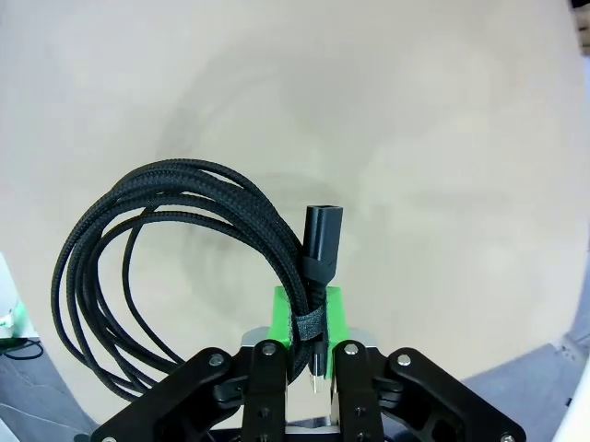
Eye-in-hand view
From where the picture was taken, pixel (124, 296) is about 254 mm away.
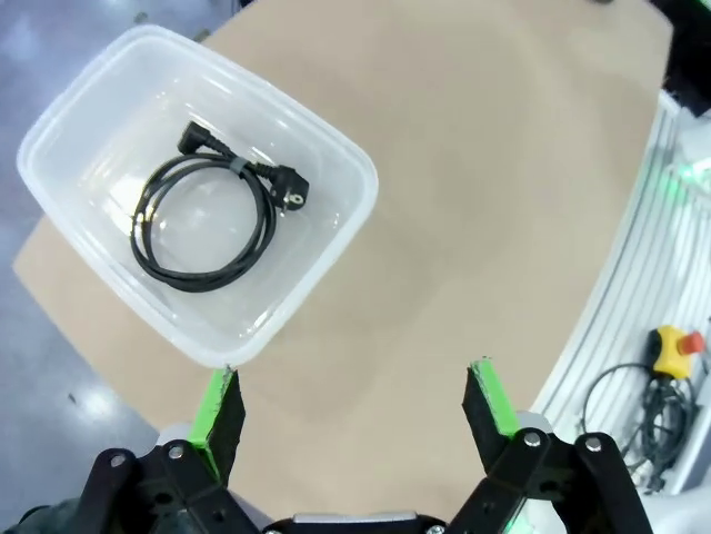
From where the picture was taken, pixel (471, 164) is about 449 mm away.
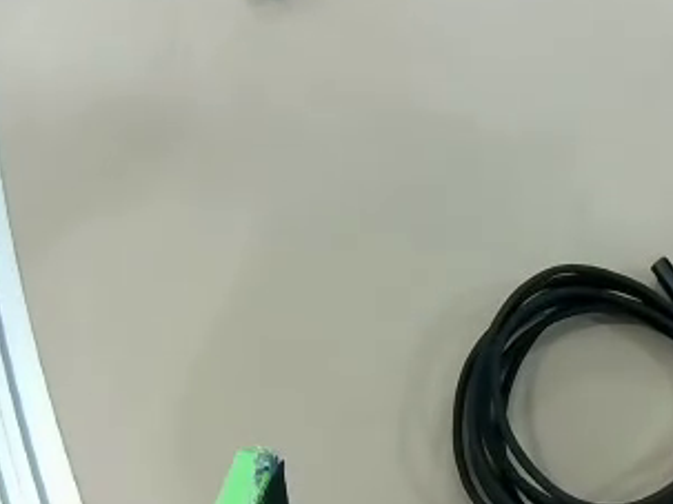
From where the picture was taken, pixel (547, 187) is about 411 mm away.
